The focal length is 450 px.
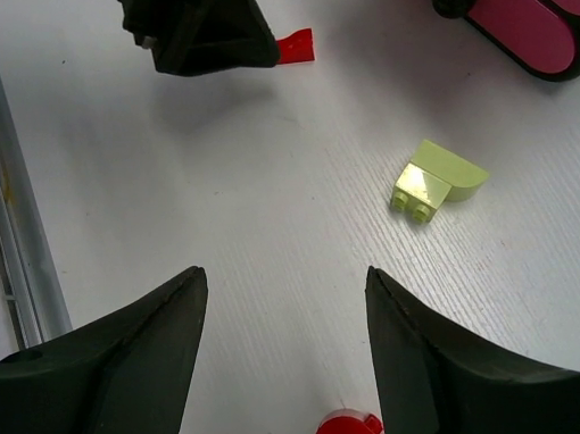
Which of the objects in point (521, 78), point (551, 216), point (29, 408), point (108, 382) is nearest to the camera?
point (29, 408)

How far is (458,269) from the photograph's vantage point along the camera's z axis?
0.958ft

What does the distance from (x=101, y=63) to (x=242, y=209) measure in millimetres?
184

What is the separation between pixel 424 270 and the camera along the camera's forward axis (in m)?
0.295

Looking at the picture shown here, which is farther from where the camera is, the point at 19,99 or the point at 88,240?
the point at 19,99

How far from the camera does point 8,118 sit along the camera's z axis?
1.260 feet

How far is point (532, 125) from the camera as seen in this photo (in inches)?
12.25

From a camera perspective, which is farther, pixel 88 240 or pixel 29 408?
pixel 88 240

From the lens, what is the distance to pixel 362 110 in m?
0.334

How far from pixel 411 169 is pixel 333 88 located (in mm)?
101

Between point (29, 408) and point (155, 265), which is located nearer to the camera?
point (29, 408)

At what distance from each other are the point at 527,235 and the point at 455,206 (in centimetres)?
5.0

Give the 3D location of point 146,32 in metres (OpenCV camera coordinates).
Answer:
(-0.076, -0.098, 0.240)

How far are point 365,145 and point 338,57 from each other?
78 mm

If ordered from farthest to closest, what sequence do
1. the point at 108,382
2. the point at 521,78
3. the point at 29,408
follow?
the point at 521,78 > the point at 108,382 > the point at 29,408

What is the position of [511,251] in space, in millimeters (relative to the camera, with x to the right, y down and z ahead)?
(147, 23, 290)

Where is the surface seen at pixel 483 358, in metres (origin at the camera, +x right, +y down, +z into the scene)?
(0.034, 0.025, 0.075)

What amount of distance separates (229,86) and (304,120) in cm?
6.9

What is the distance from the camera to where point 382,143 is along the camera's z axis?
32.4 cm

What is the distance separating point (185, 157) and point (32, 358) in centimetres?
28.1

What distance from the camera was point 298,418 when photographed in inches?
11.09

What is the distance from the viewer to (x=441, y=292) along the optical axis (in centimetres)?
29.0

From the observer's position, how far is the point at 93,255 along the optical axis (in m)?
0.335
